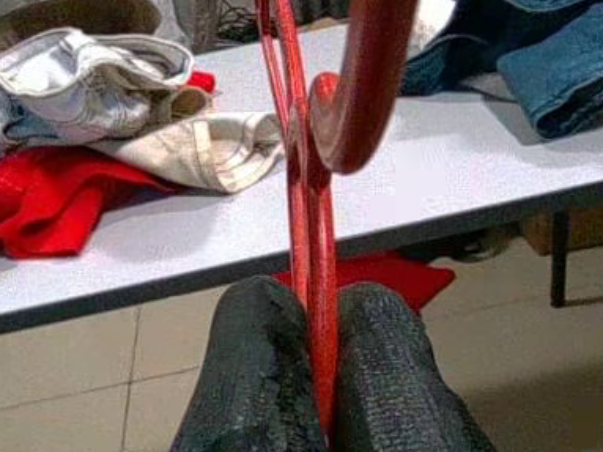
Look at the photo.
The estimated depth of pixel (554, 95) from the camera is 18.5 inches.
Pixel (90, 240) sits 18.0 inches from the camera.
From where the picture was taken, pixel (148, 109) is about 19.7 inches away.
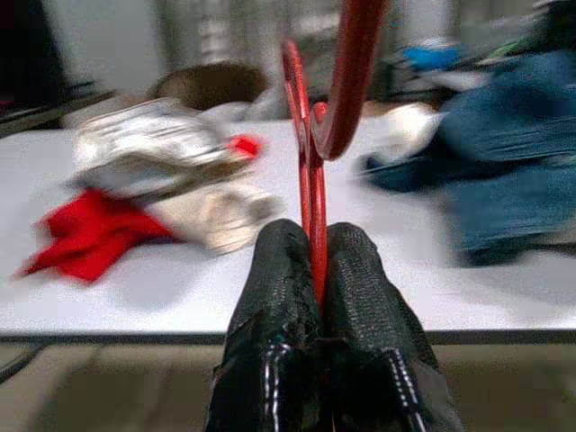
The estimated depth of pixel (125, 286) from the camera is 13.2 inches.
Pixel (493, 85) sits 16.9 inches from the camera.
From where the picture was taken, pixel (75, 317) is about 11.9 inches away.
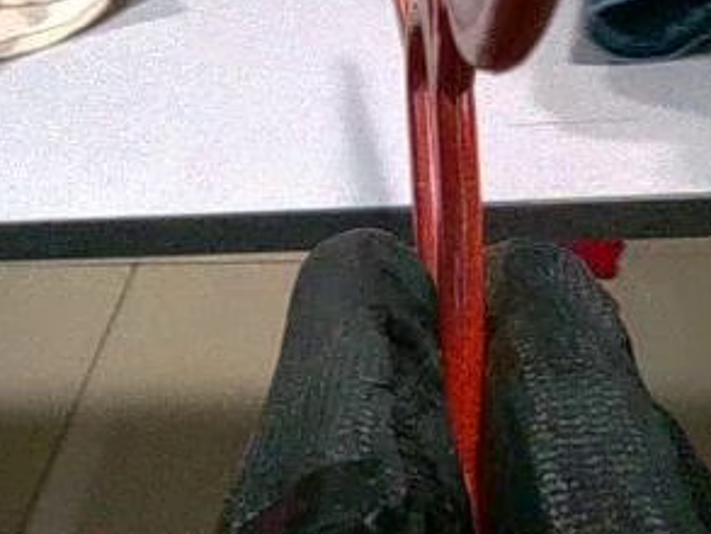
The estimated depth of pixel (454, 370) from the camera is 2.9 inches.
Pixel (362, 243) sits 3.3 inches from the camera.
From where the picture was taken, pixel (272, 166) is about 12.0 inches away.
